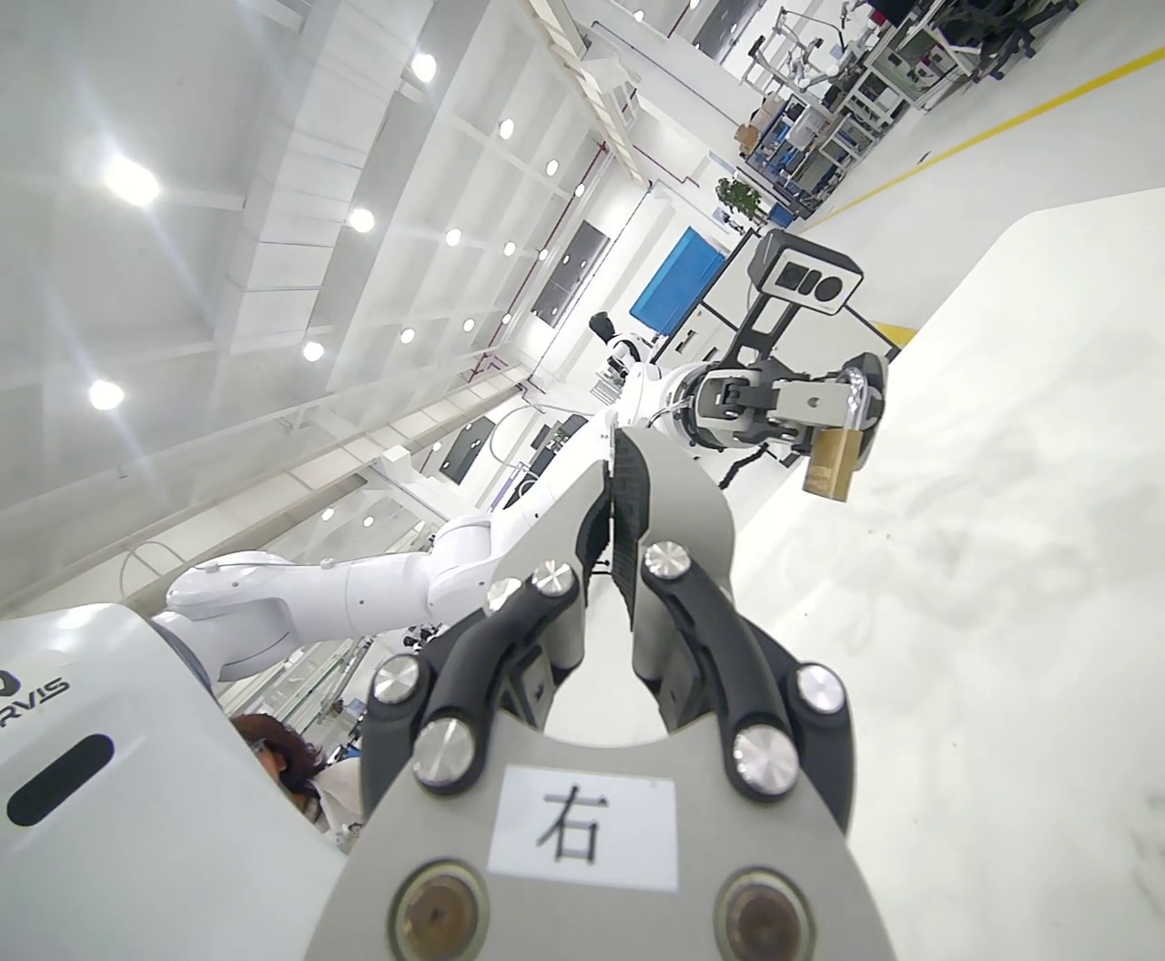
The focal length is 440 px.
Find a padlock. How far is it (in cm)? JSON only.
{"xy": [839, 445], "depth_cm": 21.7}
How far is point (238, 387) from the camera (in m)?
3.532
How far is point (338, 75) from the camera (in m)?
2.596
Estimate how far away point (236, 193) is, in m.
2.625
